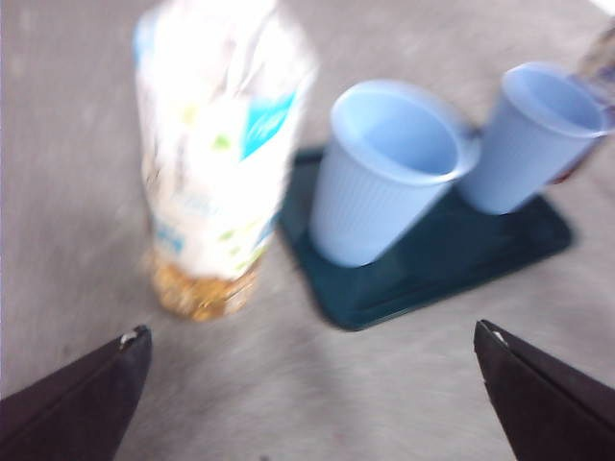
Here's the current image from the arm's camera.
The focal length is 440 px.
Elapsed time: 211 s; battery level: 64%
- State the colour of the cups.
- The cups are light blue.
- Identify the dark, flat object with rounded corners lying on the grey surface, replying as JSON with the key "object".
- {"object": "tray"}
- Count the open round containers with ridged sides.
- Two
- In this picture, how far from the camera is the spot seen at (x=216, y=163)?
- 0.162 m
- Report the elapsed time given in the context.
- The elapsed time is 211 s.
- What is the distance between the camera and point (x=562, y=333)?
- 0.336 m
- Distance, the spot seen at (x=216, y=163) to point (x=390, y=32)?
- 0.480 m
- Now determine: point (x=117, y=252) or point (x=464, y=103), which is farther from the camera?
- point (x=464, y=103)
